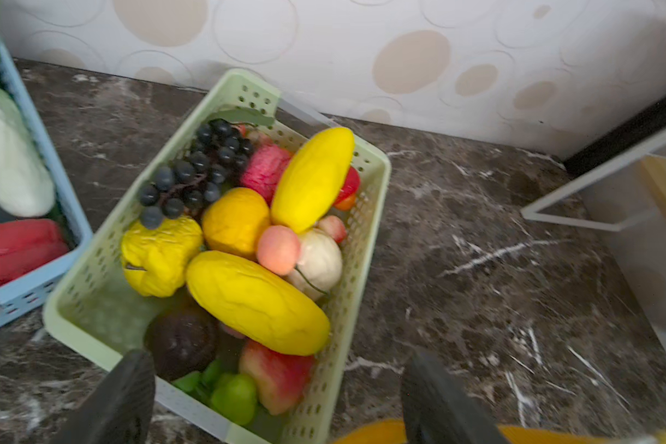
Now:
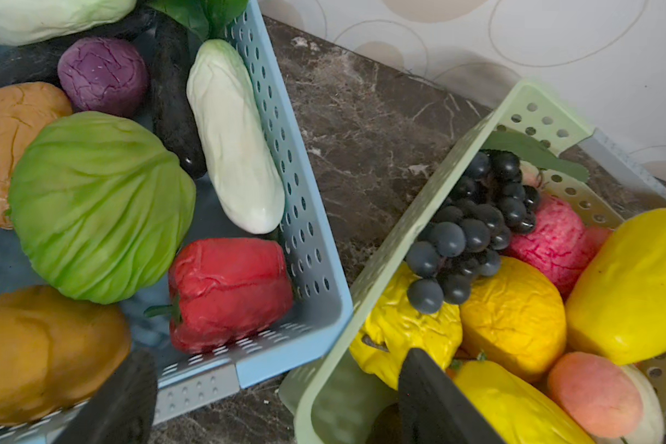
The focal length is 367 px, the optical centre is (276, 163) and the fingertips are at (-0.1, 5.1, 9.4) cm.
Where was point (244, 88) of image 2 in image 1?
[8, 114]
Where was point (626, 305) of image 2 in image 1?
[290, 190]
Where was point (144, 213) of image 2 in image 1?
out of view
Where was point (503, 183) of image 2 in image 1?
[223, 140]
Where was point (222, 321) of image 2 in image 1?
out of view
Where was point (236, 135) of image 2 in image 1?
out of view
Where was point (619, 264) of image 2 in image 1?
[289, 169]
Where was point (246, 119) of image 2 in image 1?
[9, 136]
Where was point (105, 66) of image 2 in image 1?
out of view
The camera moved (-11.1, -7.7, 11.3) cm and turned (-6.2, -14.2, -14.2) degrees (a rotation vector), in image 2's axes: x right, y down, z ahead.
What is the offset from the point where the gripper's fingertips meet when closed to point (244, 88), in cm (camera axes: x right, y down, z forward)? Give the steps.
Same point in image 1: (8, 114)
Lens distortion: small
Without the rotation = (8, 114) rotated by (6.2, 14.2, 14.2) degrees = (144, 34)
Disparity in x = 144 - 244 = -100 px
Pixels from centre = 144 - 276 = -132 px
Depth = (focal length · move right - pixels from centre · move ahead) / disparity = (367 · (-11.1) - (-132) · 11.3) / (-100) = (-4073.7 - (-1491.6)) / (-100) = -2582.1 / (-100) = 25.8 cm
Right of the camera ≈ -2.2 cm
Down from the camera ≈ -5.0 cm
Offset = (right, down, depth) - fingertips = (-2.2, -5.0, 25.8) - (-0.1, 5.1, 9.4) = (-2.1, -10.1, 16.4) cm
Between the fingers? no
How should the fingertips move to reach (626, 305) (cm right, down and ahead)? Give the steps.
Same point in image 1: (290, 190)
Lens distortion: small
Without the rotation = (290, 190) rotated by (6.2, 14.2, 14.2) degrees = (380, 165)
Disparity in x = 380 - 626 = -246 px
Pixels from centre = 380 - 276 = 104 px
Depth = (focal length · move right - pixels from centre · move ahead) / disparity = (367 · (-11.1) - 104 · 11.3) / (-246) = (-4073.7 - 1175.2) / (-246) = -5248.9 / (-246) = 21.3 cm
Right of the camera ≈ 20.5 cm
Down from the camera ≈ 7.7 cm
Offset = (right, down, depth) - fingertips = (20.5, 7.7, 21.3) - (-0.1, 5.1, 9.4) = (20.6, 2.6, 11.9) cm
Between the fingers? no
